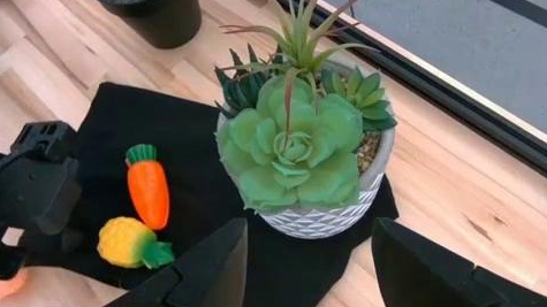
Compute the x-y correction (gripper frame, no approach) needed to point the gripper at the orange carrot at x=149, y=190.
146 mm to the left, then 98 mm down.
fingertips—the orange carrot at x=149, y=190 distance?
About 310 mm.
